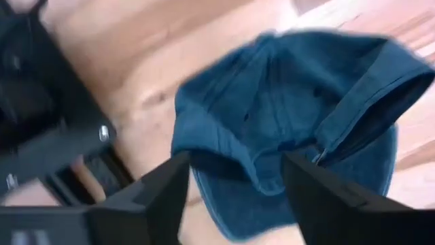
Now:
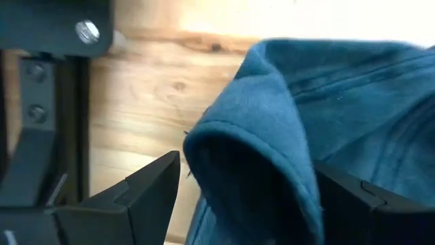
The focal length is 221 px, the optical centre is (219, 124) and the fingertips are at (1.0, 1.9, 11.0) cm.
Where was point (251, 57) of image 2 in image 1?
[177, 100]
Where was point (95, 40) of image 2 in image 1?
[108, 135]
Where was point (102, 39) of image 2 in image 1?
[111, 131]
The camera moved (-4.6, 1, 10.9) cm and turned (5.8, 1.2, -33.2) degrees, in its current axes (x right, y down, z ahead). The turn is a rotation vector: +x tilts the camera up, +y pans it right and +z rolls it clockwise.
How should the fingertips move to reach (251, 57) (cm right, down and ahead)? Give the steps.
In image 1: (177, 100)
Lens distortion: small
With the camera's turn undone = (177, 100) rotated by (-5.8, -1.2, 33.2) degrees = (187, 101)
Disparity in x = 187 - 251 = -64 px
Pixels from centre = 187 - 219 = -32 px
Depth = (focal length × move right - pixels from centre × move ahead) / disparity = (221 × (-4.6) - (-32) × 10.9) / (-64) = (-1016.6 - (-348.8)) / (-64) = -667.8 / (-64) = 10.4 cm
Right of the camera = (x - centre x) × depth / focal length = (251 - 219) × 10.4 / 221 = 1.5 cm
Down from the camera = (y - centre y) × depth / focal length = (57 - 124) × 10.4 / 221 = -3.2 cm
From the fingertips = (right, down, depth) - fingertips = (1.5, -3.2, 10.4) - (1.0, 1.9, 11.0) = (0.5, -5.1, -0.6) cm
Between the fingers? no
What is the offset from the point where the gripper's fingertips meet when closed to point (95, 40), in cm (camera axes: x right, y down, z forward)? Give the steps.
In image 1: (108, 135)
Lens distortion: small
With the camera's turn undone = (108, 135) rotated by (-5.8, -1.2, 33.2) degrees = (109, 92)
Disparity in y = 92 - 40 = 52 px
Pixels from centre = 92 - 124 = -32 px
Depth = (focal length × move down - pixels from centre × move ahead) / disparity = (221 × 1 - (-32) × 10.9) / 52 = (221 - (-348.8)) / 52 = 569.8 / 52 = 11.0 cm
Right of the camera = (x - centre x) × depth / focal length = (95 - 219) × 11.0 / 221 = -6.2 cm
Down from the camera = (y - centre y) × depth / focal length = (40 - 124) × 11.0 / 221 = -4.2 cm
From the fingertips = (right, down, depth) - fingertips = (-6.2, -4.2, 11.0) - (1.0, 1.9, 11.0) = (-7.2, -6.1, 0.0) cm
Between the fingers? no
